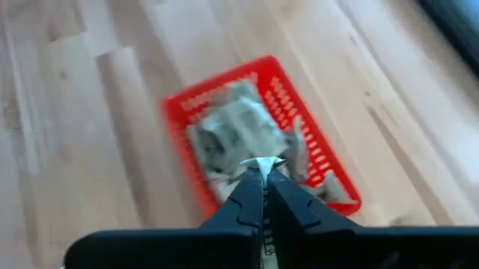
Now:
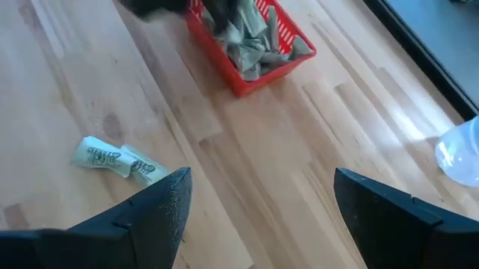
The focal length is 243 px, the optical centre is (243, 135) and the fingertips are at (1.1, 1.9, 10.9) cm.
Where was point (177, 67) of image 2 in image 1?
[167, 194]
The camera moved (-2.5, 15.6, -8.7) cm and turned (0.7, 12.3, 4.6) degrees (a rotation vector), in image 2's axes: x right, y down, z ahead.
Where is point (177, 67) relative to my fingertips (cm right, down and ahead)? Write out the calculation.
In image 1: (167, 194)
Lens distortion: small
Without the rotation = (167, 194) rotated by (-0.7, -12.3, -4.6) degrees = (110, 212)
Parallax in y = 212 - 67 = 145 px
Pixels from centre = 212 - 135 = 77 px
Depth = (focal length × move down - pixels from centre × move ahead) / parallax = (243 × 15.6 - 77 × (-8.7)) / 145 = (3790.8 - (-669.9)) / 145 = 4460.7 / 145 = 30.8 cm
Right of the camera = (x - centre x) × depth / focal length = (177 - 243) × 30.8 / 243 = -8.4 cm
Down from the camera = (y - centre y) × depth / focal length = (67 - 135) × 30.8 / 243 = -8.6 cm
Offset = (right, down, depth) - fingertips = (-8.4, -8.6, 30.8) - (1.1, 1.9, 10.9) = (-9.5, -10.5, 19.9) cm
If I closed now, would that point be between the fingertips? no
